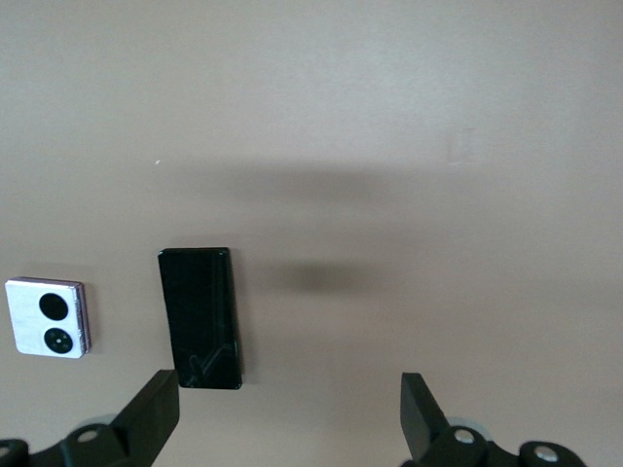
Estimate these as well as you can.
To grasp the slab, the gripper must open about 7.3 centimeters.
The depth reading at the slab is 38.3 centimeters.
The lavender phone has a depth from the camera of 39.5 centimeters.
